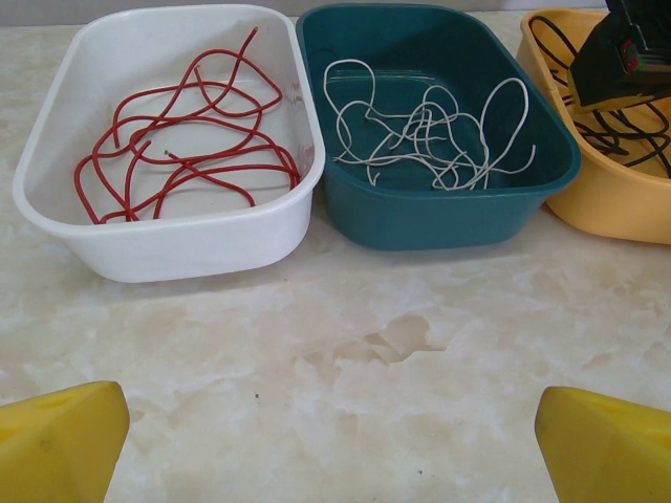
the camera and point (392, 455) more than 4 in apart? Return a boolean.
true
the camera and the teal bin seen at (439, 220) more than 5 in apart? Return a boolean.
true
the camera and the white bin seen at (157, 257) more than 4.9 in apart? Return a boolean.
true
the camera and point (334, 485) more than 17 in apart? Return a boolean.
false
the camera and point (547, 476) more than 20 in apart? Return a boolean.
false
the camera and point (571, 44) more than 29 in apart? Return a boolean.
false
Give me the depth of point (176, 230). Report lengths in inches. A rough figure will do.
about 8 in
